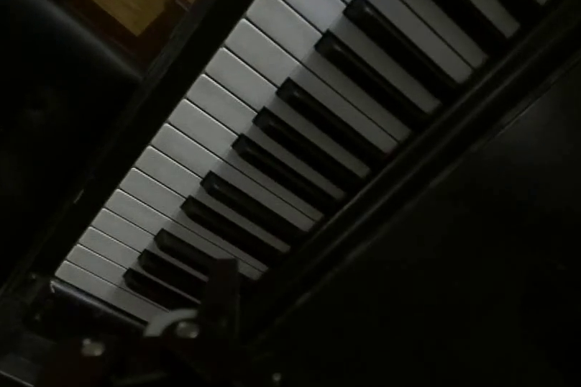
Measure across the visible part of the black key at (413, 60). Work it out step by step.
Actual size: about 9.7 cm
Edge pixels: (351, 3), (454, 97)
Size in pixels = sqrt((454 - 351)^2 + (97 - 3)^2) = 139 px
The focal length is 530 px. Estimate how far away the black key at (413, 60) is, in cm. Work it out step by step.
Depth = focal length * actual size / size in pixels = 530 * 9.7 / 139 = 37.0 cm
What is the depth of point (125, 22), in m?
1.080
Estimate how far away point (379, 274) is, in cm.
37.9
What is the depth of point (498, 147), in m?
0.313
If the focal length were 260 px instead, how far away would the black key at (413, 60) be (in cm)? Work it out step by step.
Depth = focal length * actual size / size in pixels = 260 * 9.7 / 139 = 18.1 cm
